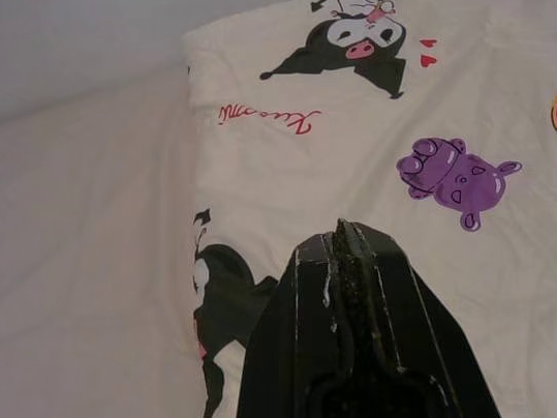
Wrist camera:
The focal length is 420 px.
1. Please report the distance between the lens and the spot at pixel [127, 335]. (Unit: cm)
45.4 centimetres
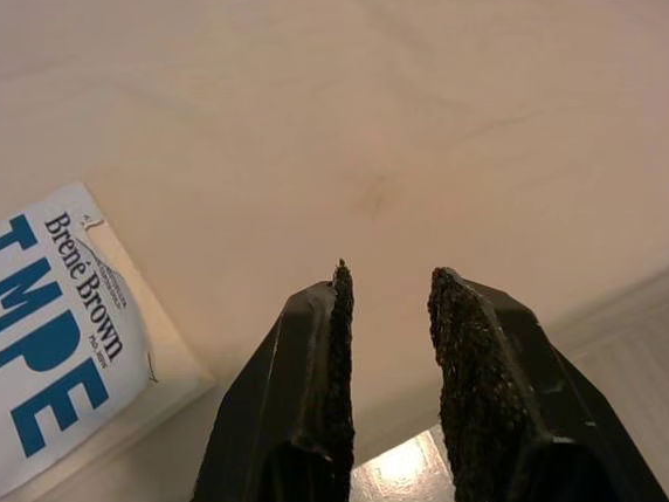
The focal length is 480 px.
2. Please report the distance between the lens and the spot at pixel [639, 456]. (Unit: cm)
5.9 centimetres
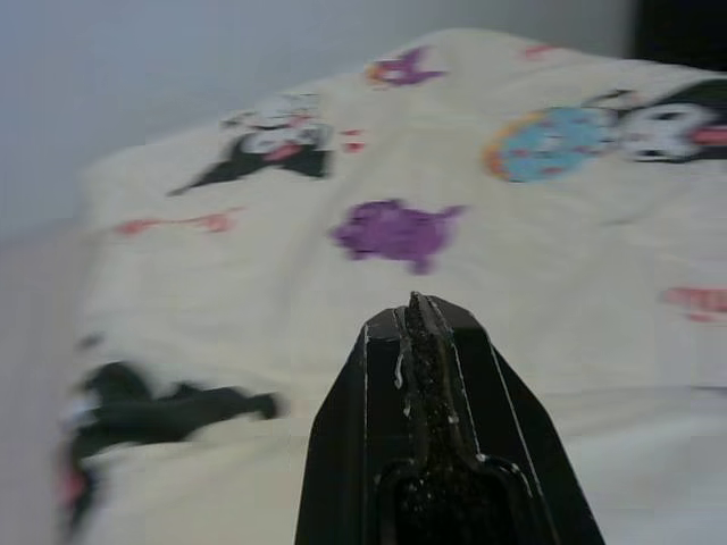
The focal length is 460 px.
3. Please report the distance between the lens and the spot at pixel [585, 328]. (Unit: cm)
27.1 centimetres
